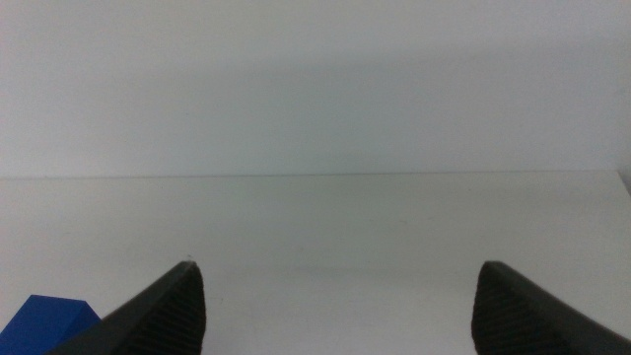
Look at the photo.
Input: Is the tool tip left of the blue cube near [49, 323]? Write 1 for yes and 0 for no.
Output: 0
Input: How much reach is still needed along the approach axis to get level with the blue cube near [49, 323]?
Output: 0.161 metres
